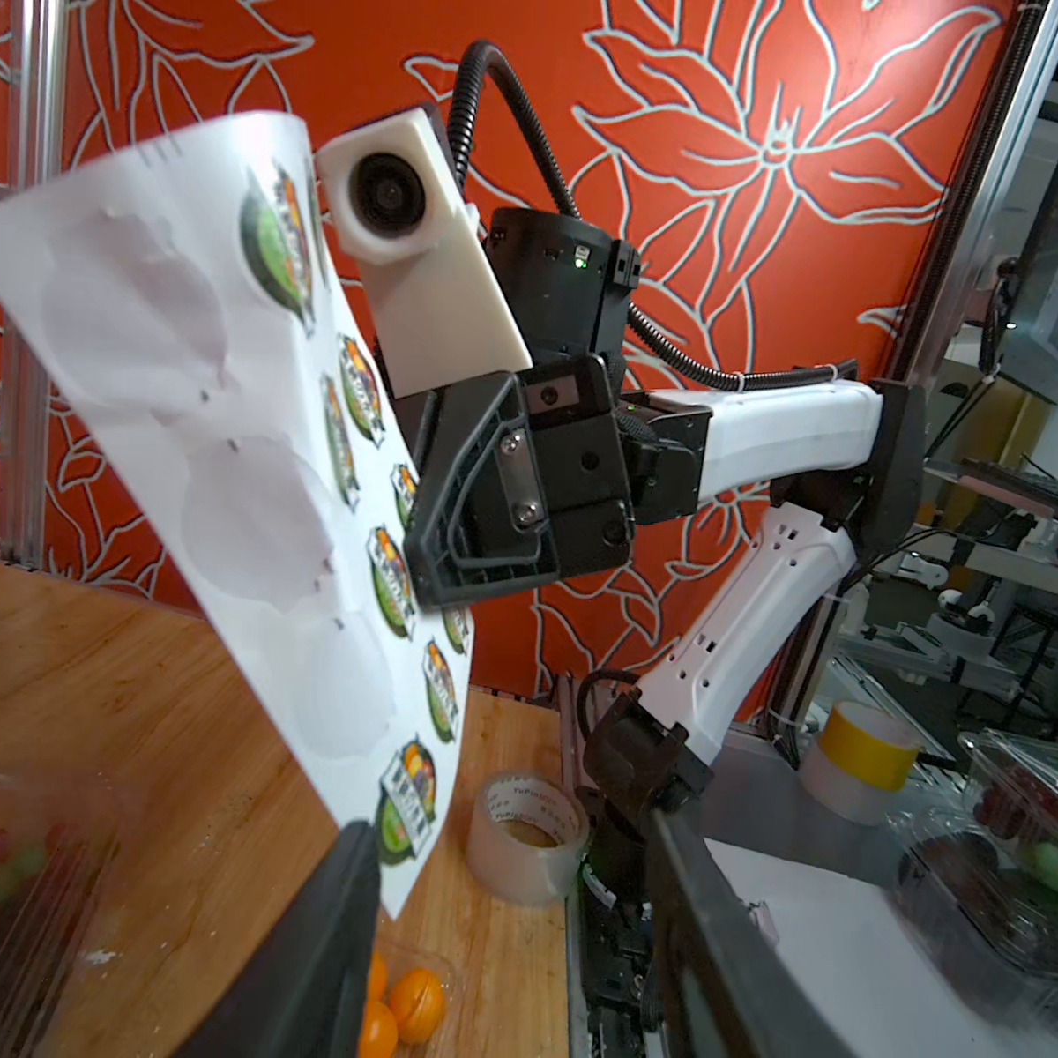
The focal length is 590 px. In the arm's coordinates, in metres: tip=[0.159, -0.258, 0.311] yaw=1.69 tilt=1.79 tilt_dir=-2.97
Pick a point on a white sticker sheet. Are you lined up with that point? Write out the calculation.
White sticker sheet: at (234, 475)
Where the gripper would land if it went straight down: below the image
Error right in the image ~ -0.051 m
Error up in the image ~ 0.005 m
Image right, in the arm's axes = (cos(yaw), sin(yaw)) = (cos(1.69), sin(1.69)) = (-0.119, 0.993)
Image up, in the arm's axes = (-sin(yaw), cos(yaw)) = (-0.993, -0.119)
Move = error right * image right + error up * image up = -0.051 * (-0.119, 0.993) + 0.005 * (-0.993, -0.119) = (0.001, -0.051) m
New position = tip + move = (0.159, -0.258) + (0.001, -0.051) = (0.160, -0.309) m
Length of the move = sqrt(0.001**2 + (-0.051)**2) = 0.051 m
Lined up (within 0.02 m)? 0.051 >= 0.02, so no
